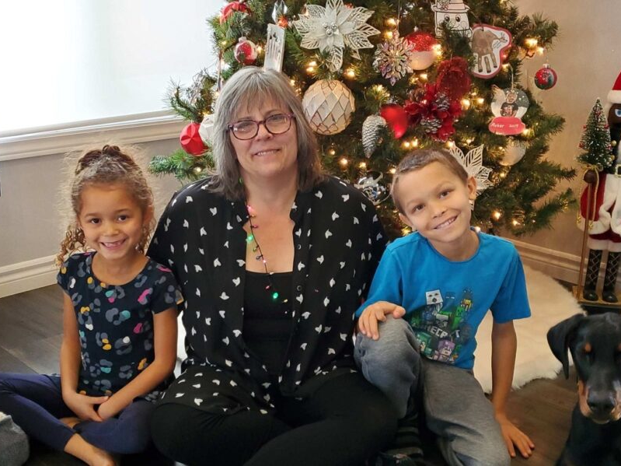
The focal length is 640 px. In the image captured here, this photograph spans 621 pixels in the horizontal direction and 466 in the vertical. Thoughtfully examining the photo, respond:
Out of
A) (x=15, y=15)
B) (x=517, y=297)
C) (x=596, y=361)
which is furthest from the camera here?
(x=15, y=15)

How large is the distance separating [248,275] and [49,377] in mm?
653

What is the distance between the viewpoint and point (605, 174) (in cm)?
240

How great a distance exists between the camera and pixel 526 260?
9.73 feet

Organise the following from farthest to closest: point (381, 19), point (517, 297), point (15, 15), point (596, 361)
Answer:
point (15, 15)
point (381, 19)
point (517, 297)
point (596, 361)

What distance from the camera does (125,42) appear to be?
10.2ft

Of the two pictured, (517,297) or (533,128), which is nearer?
(517,297)

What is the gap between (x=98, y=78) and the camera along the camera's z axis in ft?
9.92

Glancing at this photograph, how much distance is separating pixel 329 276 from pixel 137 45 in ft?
6.93

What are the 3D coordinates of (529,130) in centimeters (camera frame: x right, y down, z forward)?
(75, -35, 219)

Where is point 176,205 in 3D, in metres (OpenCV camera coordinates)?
(-0.33, -0.07, 1.60)

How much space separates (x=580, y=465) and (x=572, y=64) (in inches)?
72.1

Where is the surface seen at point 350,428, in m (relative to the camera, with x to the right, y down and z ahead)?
(0.08, 0.42, 1.37)

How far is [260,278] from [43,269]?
64.4 inches

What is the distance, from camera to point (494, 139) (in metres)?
2.13

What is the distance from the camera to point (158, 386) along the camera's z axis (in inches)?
64.0

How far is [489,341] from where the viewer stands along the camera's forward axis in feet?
7.01

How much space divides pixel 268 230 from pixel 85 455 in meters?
0.69

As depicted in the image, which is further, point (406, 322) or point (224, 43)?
point (224, 43)

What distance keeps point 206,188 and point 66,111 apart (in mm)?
1590

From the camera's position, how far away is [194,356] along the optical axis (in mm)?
1603

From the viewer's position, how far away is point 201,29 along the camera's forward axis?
332 centimetres
